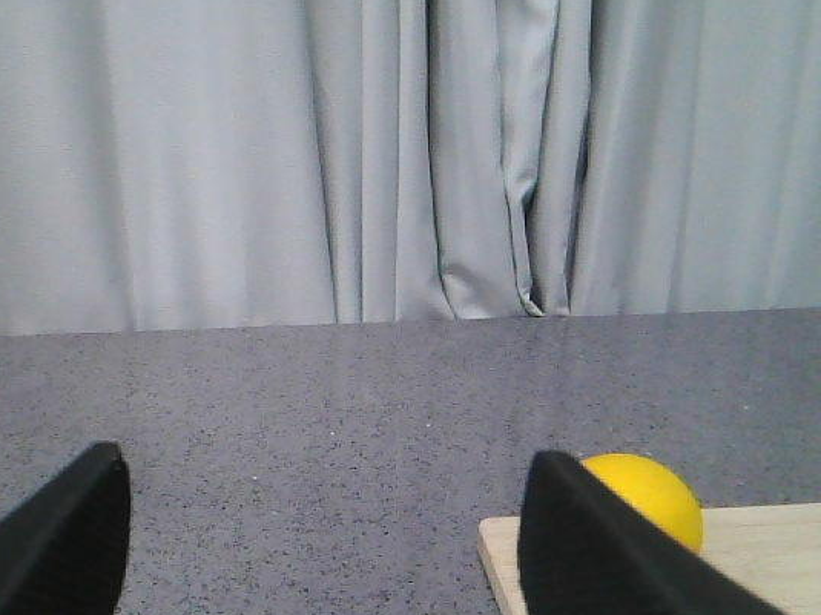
- Where does the lemon at <639, 479> sit, left or right, with respect to the gripper?
- right
- How much should the claw move across and up or down to aim at the bamboo cutting board at <764, 545>?
- right: 9.3 inches and down: 8.0 inches
- Estimate how much forward motion is left before the fingertips draw level with the lemon at <639, 479>.
- roughly 8.1 inches
- Compute the distance along the gripper's forward axis from the finger tips to the bamboo cutting board at <764, 545>.
- roughly 9.2 inches
